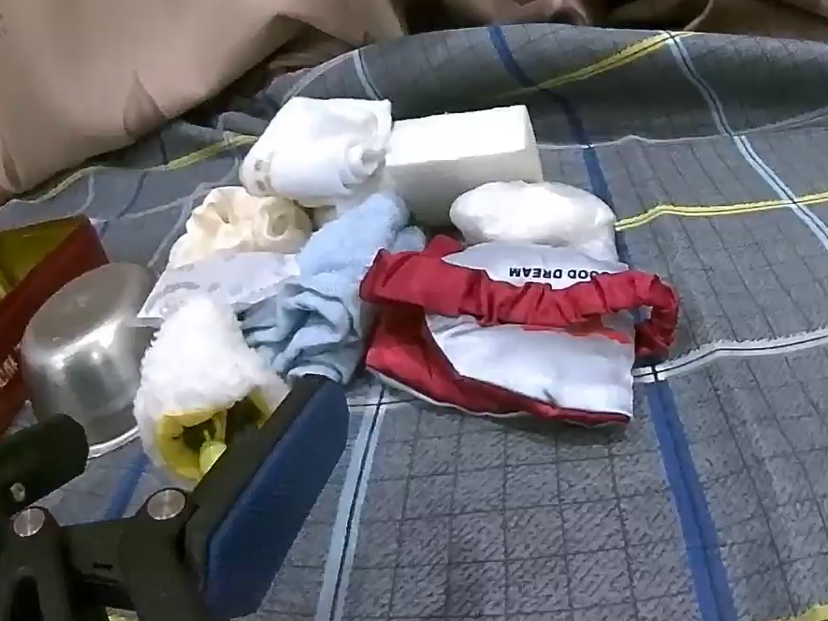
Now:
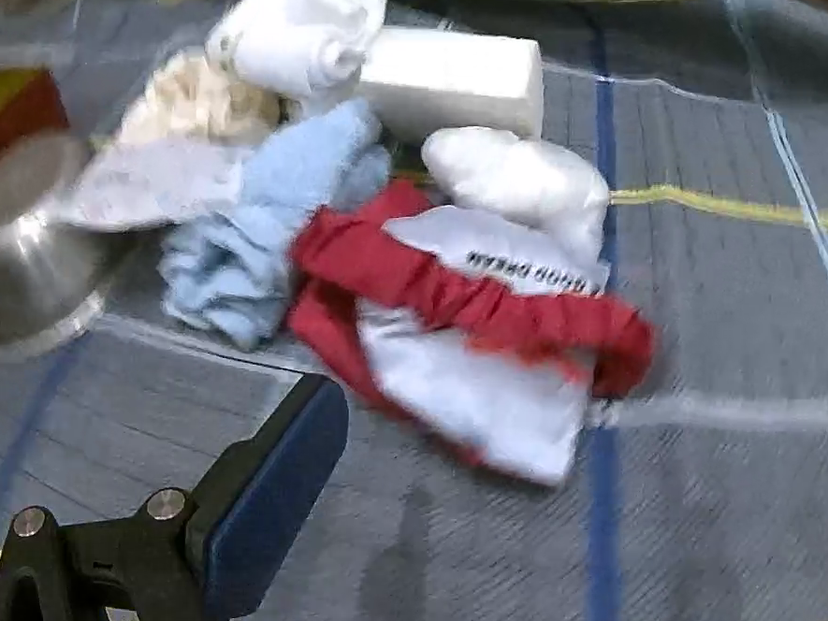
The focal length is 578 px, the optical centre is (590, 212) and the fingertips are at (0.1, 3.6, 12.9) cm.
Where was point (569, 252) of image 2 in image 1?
[592, 258]
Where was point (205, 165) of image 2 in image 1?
[262, 263]
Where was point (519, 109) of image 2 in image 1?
[523, 161]
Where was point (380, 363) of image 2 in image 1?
[451, 358]
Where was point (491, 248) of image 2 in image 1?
[527, 262]
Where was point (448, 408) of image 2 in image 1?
[517, 378]
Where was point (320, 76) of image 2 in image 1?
[350, 174]
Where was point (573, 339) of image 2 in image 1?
[610, 305]
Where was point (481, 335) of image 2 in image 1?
[533, 321]
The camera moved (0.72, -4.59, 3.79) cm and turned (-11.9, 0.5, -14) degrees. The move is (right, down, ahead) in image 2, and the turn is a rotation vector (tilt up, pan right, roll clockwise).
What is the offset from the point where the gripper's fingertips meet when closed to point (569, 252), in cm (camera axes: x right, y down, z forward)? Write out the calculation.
Match in image 1: (592, 258)
Lens distortion: small
Corrected for the turn = (592, 258) rotated by (11.9, -0.5, 14) degrees = (590, 137)
Disparity in y = 137 − 252 = -115 px
Pixels from centre = 137 − 212 = -75 px
Depth = (focal length × move down − pixels from centre × move ahead) ÷ disparity = (578 × (-4.59) − (-75) × 3.79) ÷ (-115) = (-2653.02 − (-284.25)) ÷ (-115) = -2368.77 ÷ (-115) = 20.6 cm
Right of the camera = (x − centre x) × depth ÷ focal length = (569 − 590) × 20.6 ÷ 578 = -0.7 cm
Down from the camera = (y − centre y) × depth ÷ focal length = (252 − 212) × 20.6 ÷ 578 = 1.4 cm
From the fingertips = (right, down, depth) − fingertips = (-0.7, 1.4, 20.6) − (0.1, 3.6, 12.9) = (-0.8, -2.2, 7.7) cm
Would the fingertips close on that exact spot? no
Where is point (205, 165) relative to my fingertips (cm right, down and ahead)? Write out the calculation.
Match in image 1: (262, 263)
Lens distortion: large, but it mostly cancels out here
Corrected for the turn = (262, 263) rotated by (11.9, -0.5, 14) degrees = (262, 60)
Disparity in y = 60 − 165 = -105 px
Pixels from centre = 60 − 212 = -152 px
Depth = (focal length × move down − pixels from centre × move ahead) ÷ disparity = (578 × (-4.59) − (-152) × 3.79) ÷ (-105) = (-2653.02 − (-576.08)) ÷ (-105) = -2076.94 ÷ (-105) = 19.8 cm
Right of the camera ≈ -15.8 cm
Down from the camera ≈ -2.0 cm
From the fingertips = (right, down, depth) − fingertips = (-15.8, -2.0, 19.8) − (0.1, 3.6, 12.9) = (-15.9, -5.6, 6.9) cm
Would the fingertips close on that exact spot? no
